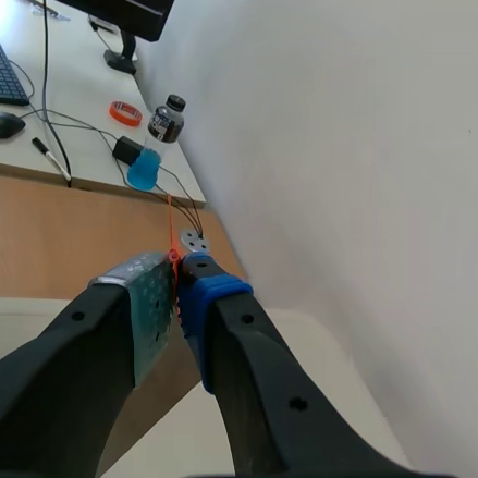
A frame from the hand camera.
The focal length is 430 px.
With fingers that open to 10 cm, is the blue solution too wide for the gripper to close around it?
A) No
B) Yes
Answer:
A
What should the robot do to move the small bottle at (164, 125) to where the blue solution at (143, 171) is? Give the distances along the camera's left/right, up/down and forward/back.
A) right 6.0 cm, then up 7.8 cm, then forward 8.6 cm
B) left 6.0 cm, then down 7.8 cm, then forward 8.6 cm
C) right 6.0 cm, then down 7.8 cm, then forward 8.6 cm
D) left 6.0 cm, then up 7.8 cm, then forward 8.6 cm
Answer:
B
